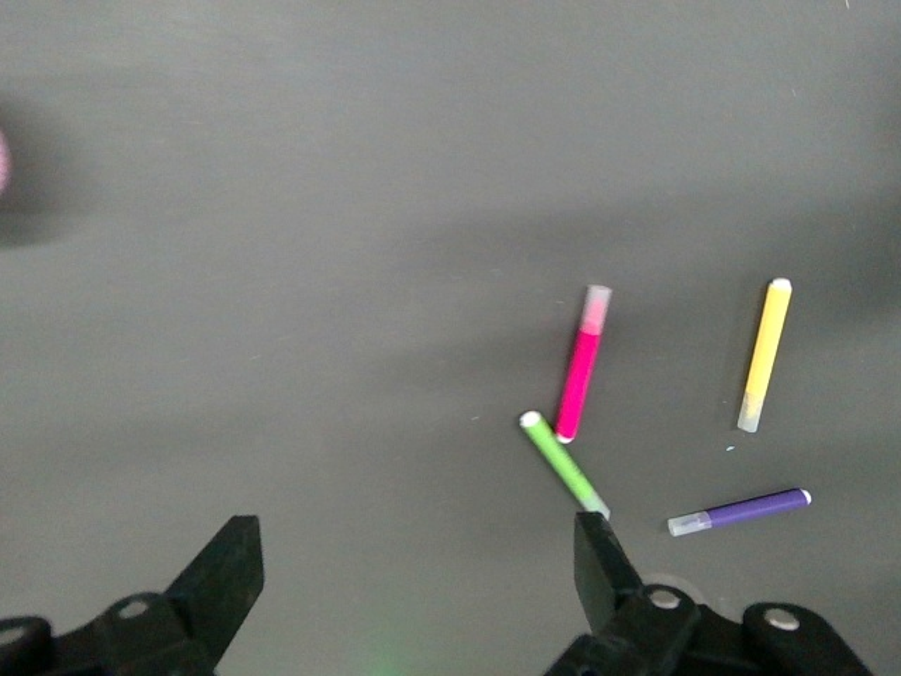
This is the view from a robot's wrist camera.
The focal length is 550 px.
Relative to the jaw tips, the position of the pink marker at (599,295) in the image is higher.
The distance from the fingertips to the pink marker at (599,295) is 11 in.
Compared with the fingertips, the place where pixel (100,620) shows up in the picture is lower.
